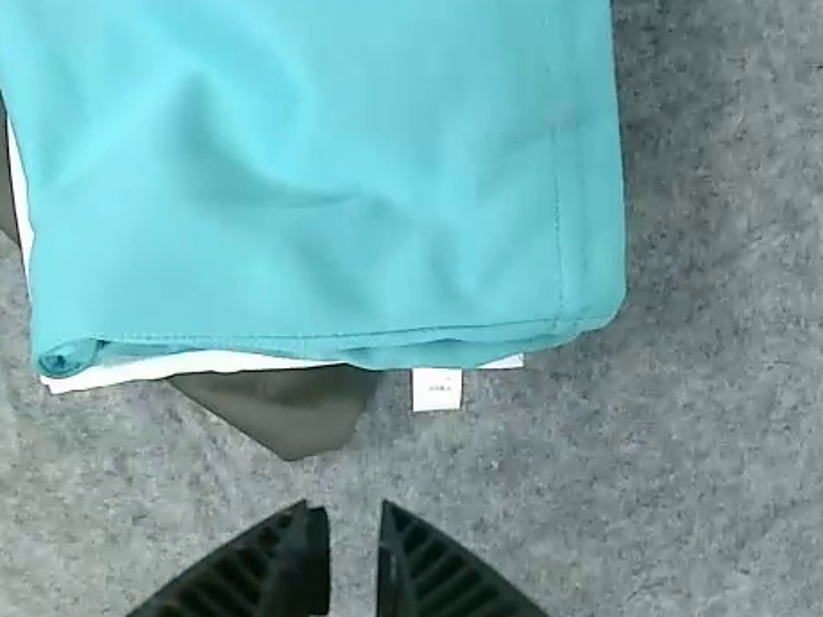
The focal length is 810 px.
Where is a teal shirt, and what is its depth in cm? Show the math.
Location: (321, 170)
Endpoints: (27, 182), (619, 170)
Apparent span = √((619 − 27)² + (182 − 170)²) = 592 px
Physical span ≈ 15.6 cm
Depth = focal length × physical span ÷ apparent span = 810 × 15.6 ÷ 592 = 21.3 cm
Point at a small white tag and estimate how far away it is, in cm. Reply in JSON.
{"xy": [430, 388], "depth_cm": 26.7}
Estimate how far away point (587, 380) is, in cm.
27.2
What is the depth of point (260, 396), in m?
0.25
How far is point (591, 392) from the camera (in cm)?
27.2
